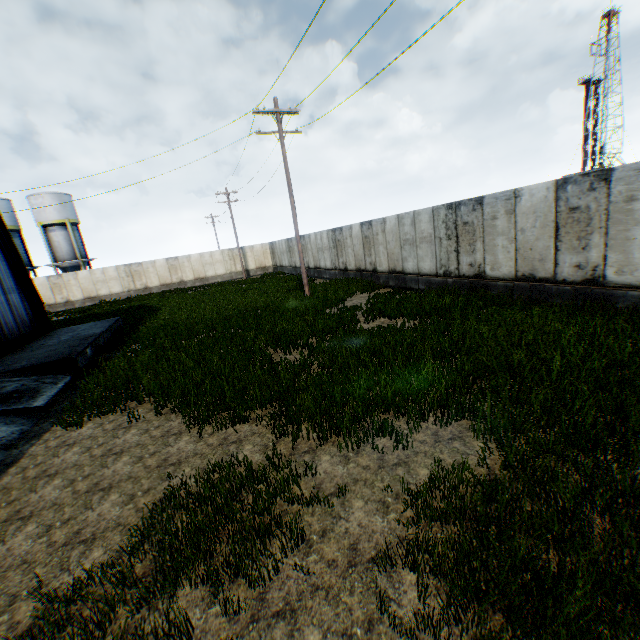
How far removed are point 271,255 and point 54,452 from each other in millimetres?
35254

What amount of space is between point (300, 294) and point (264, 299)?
211cm

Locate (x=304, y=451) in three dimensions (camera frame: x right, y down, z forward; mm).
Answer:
(-246, 2084, 5070)

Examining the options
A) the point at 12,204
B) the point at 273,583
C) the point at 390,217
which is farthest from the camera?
the point at 12,204

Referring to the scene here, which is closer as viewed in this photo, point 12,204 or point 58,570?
point 58,570

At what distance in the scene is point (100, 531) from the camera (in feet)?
13.5

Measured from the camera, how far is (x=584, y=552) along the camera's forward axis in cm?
271

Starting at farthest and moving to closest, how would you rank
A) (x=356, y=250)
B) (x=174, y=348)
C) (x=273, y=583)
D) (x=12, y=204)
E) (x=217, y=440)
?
(x=12, y=204), (x=356, y=250), (x=174, y=348), (x=217, y=440), (x=273, y=583)

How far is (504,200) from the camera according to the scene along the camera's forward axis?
10.5 m

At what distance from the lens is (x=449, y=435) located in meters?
4.91

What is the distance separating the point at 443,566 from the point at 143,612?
115 inches

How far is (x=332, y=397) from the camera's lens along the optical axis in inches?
249

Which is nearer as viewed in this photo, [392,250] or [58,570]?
[58,570]

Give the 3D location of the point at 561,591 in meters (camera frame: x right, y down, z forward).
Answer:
(1.93, 2.17, 2.56)

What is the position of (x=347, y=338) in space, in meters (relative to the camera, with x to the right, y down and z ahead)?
(0.83, 0.56, 9.66)

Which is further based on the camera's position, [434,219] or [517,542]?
[434,219]

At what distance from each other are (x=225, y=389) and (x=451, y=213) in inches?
427

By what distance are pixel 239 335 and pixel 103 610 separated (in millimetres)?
8936

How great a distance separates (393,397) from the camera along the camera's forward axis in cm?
580

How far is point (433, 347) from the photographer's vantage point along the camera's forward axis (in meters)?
7.67

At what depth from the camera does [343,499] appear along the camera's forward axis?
159 inches

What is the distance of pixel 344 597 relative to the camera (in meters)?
2.94

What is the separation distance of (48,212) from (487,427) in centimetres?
4705
